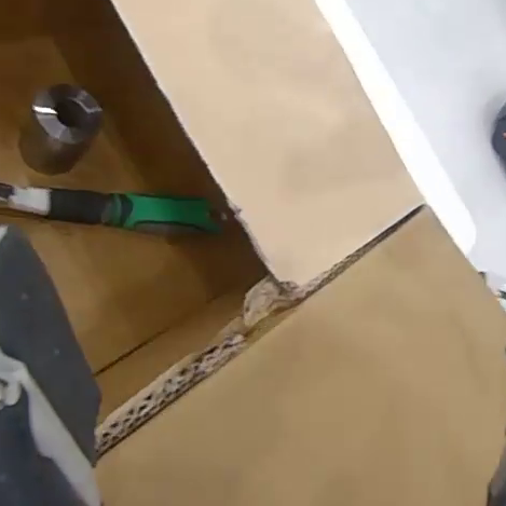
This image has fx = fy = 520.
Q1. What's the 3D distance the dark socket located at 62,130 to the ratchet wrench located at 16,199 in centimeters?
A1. The actual distance between the dark socket located at 62,130 and the ratchet wrench located at 16,199 is close to 4.8 centimetres.

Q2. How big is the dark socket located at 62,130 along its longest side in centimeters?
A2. A ruler laid along the dark socket located at 62,130 would read about 5.7 centimetres.

